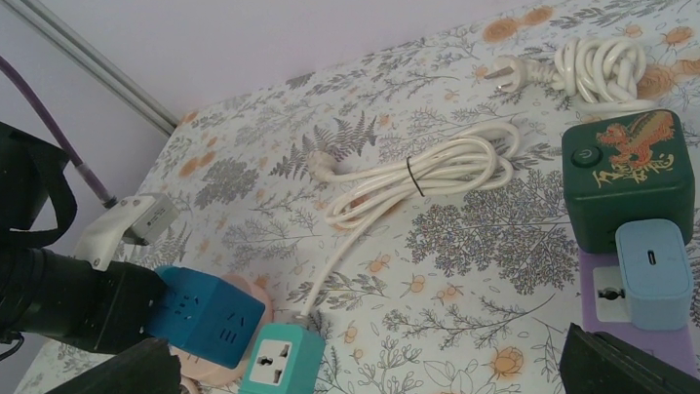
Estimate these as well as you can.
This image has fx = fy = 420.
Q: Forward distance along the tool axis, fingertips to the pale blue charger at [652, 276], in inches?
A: 3.7in from the fingertips.
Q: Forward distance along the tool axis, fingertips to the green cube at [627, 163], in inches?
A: 5.2in from the fingertips.
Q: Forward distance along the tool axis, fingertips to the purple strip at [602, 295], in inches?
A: 5.0in from the fingertips.
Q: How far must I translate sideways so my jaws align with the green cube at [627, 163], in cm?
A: Looks like 12.4cm right.
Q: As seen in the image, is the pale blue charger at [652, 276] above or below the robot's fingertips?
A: In the image, the pale blue charger at [652, 276] is above the robot's fingertips.
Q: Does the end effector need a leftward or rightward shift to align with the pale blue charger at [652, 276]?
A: right
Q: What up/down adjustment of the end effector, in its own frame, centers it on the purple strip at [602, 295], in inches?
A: The up/down offset of the purple strip at [602, 295] from the tool axis, in the gripper's frame, is 2.9in down.
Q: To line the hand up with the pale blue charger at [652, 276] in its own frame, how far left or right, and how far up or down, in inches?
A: It's 5.0in right and 1.5in down in the gripper's frame.
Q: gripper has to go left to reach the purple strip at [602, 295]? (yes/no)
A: no
